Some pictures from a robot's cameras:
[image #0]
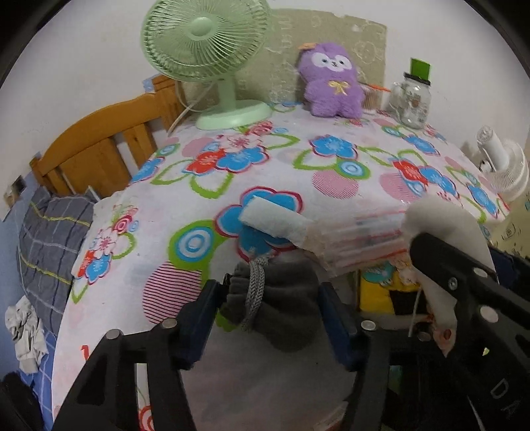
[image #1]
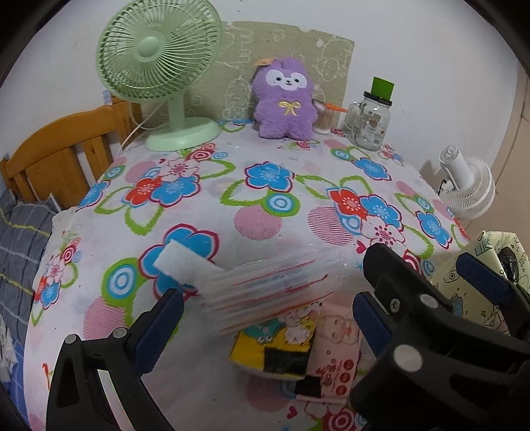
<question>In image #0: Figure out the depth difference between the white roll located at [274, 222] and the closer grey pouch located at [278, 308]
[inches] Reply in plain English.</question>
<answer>The gap is 2.4 in.</answer>
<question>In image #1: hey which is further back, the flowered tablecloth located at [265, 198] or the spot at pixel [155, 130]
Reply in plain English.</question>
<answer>My answer is the spot at pixel [155, 130].</answer>
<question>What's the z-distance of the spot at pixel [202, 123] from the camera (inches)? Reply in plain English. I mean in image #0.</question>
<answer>Looks like 14.9 in.</answer>
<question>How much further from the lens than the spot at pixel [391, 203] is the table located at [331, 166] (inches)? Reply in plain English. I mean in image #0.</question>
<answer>2.0 in behind.</answer>
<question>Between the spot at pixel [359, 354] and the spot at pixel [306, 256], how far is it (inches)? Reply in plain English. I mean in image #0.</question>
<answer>Straight line: 4.0 in.</answer>
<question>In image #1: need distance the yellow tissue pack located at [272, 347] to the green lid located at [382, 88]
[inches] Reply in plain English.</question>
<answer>I get 20.4 in.</answer>
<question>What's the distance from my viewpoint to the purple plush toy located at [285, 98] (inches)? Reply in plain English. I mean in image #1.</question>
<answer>Maybe 14.0 in.</answer>
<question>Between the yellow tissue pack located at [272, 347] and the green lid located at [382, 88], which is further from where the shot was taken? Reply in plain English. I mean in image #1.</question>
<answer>The green lid is further away.</answer>
